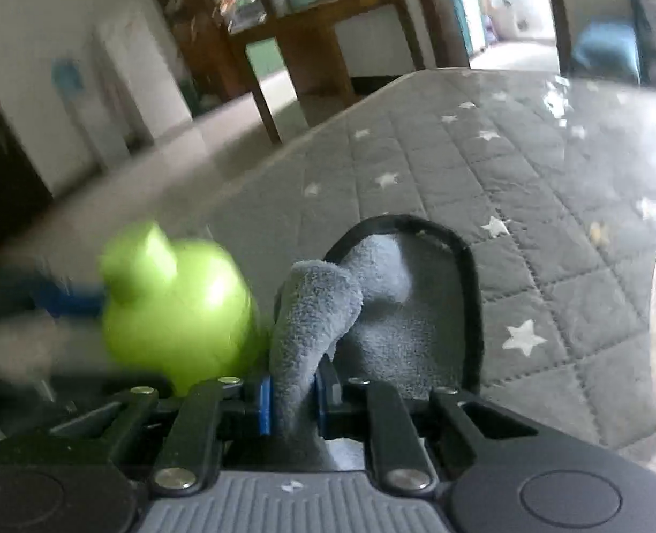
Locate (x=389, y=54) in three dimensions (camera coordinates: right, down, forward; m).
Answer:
(0.416, -1.338, 2.262)

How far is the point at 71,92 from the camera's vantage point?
10.088 ft

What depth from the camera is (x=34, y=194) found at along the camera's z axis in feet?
10.565

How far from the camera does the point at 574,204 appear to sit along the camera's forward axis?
0.920 feet

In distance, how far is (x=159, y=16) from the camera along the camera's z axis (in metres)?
3.282

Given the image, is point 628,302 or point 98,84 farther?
point 98,84

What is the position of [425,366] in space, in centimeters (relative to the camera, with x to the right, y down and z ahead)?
(4.0, 4.0, 15.5)

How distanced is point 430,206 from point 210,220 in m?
0.245

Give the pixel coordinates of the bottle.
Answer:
(179, 307)

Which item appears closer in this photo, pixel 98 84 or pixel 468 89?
pixel 468 89

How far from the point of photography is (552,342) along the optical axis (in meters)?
0.204

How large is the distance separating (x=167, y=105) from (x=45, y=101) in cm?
130.6

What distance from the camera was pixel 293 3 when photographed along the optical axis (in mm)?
2172

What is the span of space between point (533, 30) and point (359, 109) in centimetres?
378.0

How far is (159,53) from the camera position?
320.4 centimetres

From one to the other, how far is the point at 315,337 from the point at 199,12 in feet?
13.645

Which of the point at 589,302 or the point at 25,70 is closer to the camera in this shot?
the point at 589,302

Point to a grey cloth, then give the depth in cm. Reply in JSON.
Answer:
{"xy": [318, 307], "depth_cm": 12.8}

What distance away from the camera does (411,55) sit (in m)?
2.166
